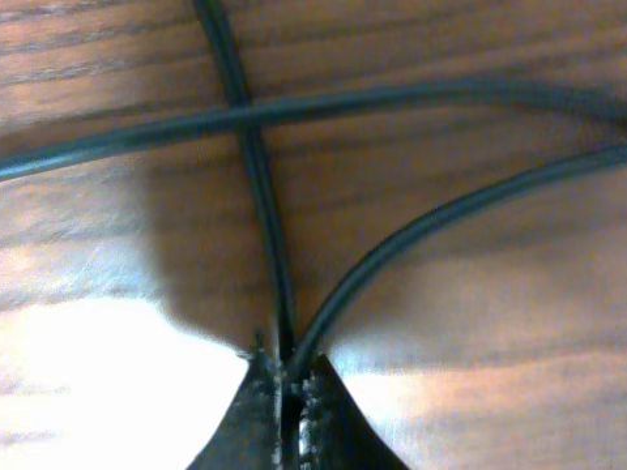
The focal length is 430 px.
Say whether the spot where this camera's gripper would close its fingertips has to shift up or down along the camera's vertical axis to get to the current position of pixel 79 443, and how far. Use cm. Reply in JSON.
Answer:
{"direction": "down", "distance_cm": 1.9}

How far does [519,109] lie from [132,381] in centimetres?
10.5

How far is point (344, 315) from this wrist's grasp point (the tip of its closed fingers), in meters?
0.02

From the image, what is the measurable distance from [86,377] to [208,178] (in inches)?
2.30

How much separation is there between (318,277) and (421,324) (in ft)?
0.09

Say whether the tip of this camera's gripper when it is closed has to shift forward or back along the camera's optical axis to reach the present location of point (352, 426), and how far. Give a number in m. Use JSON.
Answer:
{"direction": "back", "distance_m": 0.030}

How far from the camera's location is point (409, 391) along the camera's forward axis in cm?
10.7

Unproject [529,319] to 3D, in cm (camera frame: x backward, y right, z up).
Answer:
(-10.4, 5.1, -2.0)

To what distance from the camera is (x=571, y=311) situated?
0.342 feet

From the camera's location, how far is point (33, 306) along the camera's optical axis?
91mm

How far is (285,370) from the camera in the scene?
3.84 inches

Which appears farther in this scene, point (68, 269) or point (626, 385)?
point (626, 385)

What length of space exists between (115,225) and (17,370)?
0.152 feet

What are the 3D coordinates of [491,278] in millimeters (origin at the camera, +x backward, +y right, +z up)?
(-100, 40, -10)

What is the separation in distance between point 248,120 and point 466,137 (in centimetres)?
4.4

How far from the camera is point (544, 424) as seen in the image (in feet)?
0.38

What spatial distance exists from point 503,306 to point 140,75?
0.09m

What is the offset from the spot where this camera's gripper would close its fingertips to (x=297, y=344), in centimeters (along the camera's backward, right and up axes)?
(-0.4, 0.5, 0.9)

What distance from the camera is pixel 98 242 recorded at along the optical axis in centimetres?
8.8

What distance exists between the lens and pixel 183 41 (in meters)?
0.08

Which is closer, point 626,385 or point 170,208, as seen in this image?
point 170,208

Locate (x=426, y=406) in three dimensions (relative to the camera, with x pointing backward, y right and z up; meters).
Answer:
(-0.110, 0.028, -0.043)

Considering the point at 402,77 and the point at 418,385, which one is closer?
the point at 402,77

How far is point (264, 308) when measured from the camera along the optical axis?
9.7cm

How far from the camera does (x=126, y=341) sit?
0.315ft
